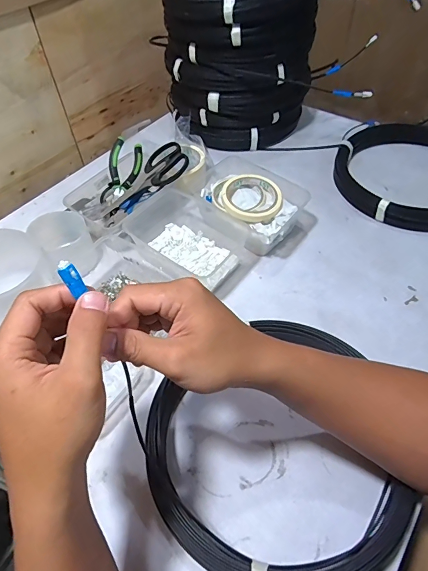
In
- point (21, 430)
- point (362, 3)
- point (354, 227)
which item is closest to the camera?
point (21, 430)

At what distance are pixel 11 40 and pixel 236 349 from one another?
0.730 m

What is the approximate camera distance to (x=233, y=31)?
615 mm

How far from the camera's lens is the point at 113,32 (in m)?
0.843

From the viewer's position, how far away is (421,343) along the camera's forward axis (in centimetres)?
50.5

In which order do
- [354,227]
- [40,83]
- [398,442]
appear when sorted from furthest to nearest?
1. [40,83]
2. [354,227]
3. [398,442]

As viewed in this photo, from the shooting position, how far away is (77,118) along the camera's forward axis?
2.800 feet

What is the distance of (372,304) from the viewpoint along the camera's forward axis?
1.789ft

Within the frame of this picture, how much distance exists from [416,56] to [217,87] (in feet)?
2.737

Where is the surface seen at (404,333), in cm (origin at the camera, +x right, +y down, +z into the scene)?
(25.8, 6.5, 51.6)

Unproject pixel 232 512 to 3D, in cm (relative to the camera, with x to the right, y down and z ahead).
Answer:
(1.9, 23.4, 39.3)

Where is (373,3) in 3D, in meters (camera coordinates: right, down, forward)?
(0.472, -0.834, 1.128)

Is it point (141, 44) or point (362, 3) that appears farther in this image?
point (362, 3)

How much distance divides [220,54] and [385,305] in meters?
0.491

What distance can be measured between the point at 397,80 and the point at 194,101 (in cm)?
83.9

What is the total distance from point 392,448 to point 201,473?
0.672 feet

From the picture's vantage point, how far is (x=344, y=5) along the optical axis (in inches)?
46.39

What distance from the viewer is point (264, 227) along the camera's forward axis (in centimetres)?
58.9

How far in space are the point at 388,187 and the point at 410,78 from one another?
74.9 centimetres

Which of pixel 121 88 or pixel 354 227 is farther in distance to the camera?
pixel 121 88

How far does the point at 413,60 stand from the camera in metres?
1.167

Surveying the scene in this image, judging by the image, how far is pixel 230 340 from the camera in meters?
0.279

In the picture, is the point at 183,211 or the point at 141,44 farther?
the point at 141,44
